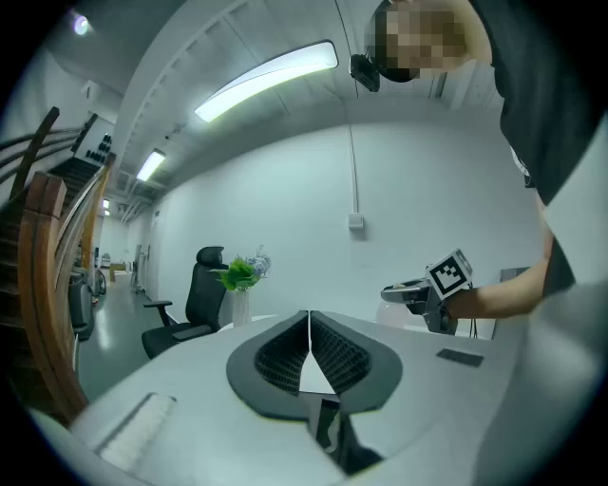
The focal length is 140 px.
Q: the depth at pixel (418,177)?
A: 73.3 cm
Q: Which is the more distant of pixel (362,158) and pixel (338,345)?
A: pixel (362,158)
Q: Which of pixel (239,225) and pixel (313,255) is the camera farther from?
A: pixel (239,225)
Q: Camera-to-pixel (341,332) range?
A: 7.3 cm
Q: Estimate how far from the lens pixel (234,156) is.
A: 141.2 cm
Q: Distance between pixel (362,158) and pixel (239,225) please
A: 111.0 cm
